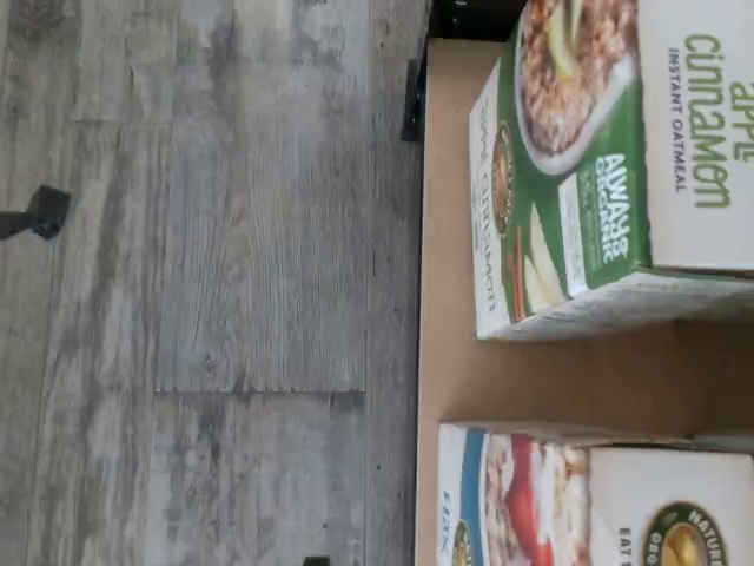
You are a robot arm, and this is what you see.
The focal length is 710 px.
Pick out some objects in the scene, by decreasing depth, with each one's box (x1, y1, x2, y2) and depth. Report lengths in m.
1. white and blue oatmeal box: [437, 424, 754, 566], 0.236 m
2. green oatmeal box: [469, 0, 754, 338], 0.195 m

